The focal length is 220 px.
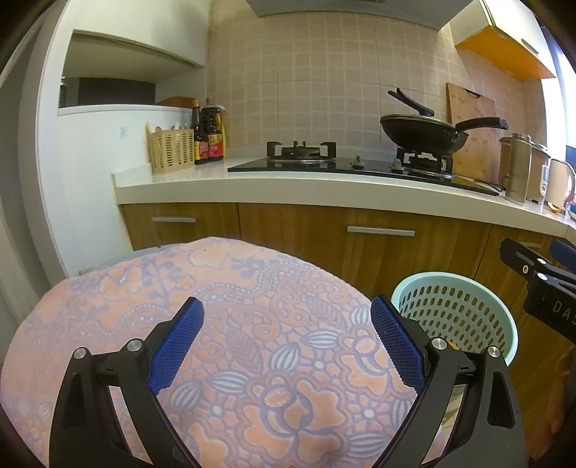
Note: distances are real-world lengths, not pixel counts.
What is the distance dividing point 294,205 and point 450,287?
381mm

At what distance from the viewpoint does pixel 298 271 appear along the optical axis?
311 mm

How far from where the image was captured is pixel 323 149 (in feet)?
2.20

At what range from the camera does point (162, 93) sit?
33.75 inches

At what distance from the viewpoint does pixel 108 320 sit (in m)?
0.20

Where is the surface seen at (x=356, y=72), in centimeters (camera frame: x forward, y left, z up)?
(71.7, -29.4, 71.3)

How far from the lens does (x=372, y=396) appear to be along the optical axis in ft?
0.47

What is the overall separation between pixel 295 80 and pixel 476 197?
83.0 cm

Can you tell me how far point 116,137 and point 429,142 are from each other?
90.3cm

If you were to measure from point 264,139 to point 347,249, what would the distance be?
0.71 m

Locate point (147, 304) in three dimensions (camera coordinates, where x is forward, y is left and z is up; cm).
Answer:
(23.9, 18.5, -8.7)

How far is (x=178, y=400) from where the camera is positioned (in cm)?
13.4

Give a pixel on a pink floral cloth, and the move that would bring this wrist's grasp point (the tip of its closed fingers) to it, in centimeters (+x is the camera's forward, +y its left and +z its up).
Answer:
(234, 324), offset (9.3, 5.8, -5.9)

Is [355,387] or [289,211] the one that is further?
[289,211]

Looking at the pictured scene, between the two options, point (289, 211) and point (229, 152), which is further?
point (229, 152)

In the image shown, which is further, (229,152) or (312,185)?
(229,152)

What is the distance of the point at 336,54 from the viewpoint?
0.70 m

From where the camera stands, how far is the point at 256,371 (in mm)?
172
